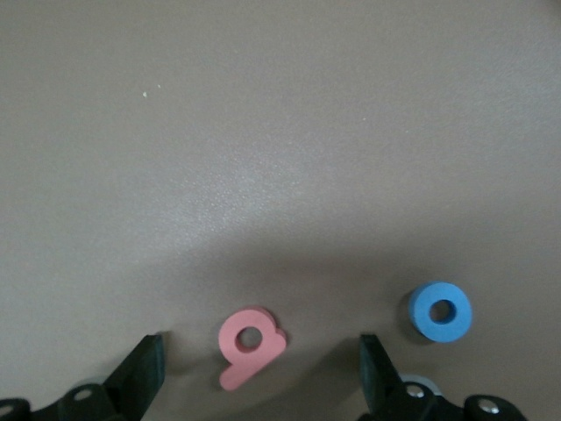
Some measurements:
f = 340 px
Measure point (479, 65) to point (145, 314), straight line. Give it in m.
0.19m

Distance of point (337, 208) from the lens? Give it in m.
0.15m

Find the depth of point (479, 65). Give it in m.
0.15m

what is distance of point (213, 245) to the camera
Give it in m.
0.15m

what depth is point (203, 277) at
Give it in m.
0.15m

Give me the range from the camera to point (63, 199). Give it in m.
0.15m

